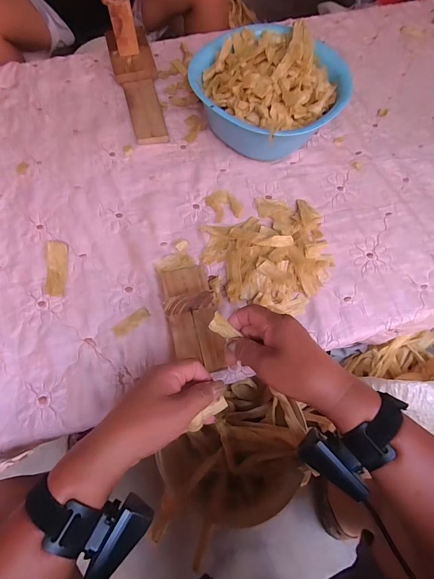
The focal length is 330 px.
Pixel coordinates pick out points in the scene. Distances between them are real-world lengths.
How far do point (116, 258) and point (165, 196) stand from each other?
5.69 inches

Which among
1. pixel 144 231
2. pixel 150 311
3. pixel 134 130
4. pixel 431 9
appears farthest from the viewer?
pixel 431 9

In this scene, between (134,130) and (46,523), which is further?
(134,130)

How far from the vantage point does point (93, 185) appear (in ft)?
1.95

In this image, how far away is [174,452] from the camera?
1.790ft

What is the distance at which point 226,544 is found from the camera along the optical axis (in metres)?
0.70

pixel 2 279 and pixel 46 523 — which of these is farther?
pixel 2 279

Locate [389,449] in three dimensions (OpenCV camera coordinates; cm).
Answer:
(15.0, 13.9, 28.5)

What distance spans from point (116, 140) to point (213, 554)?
863 mm

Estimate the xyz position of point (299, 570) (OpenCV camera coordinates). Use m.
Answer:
(0.167, 0.568, 0.666)

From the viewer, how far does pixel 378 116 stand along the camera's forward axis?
686 mm

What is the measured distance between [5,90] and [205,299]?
0.64 m

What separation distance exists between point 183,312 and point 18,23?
82.6cm

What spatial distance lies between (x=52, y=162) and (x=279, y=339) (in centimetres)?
54.4

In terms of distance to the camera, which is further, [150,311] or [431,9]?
[431,9]

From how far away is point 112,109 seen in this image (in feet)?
2.17

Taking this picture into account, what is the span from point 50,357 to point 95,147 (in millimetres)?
397

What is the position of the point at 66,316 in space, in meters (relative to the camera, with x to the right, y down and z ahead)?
(-0.226, 0.040, 0.495)

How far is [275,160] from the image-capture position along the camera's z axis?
0.62 metres

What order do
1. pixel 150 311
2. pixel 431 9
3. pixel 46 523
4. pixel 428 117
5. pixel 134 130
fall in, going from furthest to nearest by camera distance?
pixel 431 9
pixel 428 117
pixel 134 130
pixel 150 311
pixel 46 523

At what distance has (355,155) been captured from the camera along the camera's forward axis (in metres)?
0.64

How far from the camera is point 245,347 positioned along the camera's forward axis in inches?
13.89

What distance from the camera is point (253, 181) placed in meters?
0.61
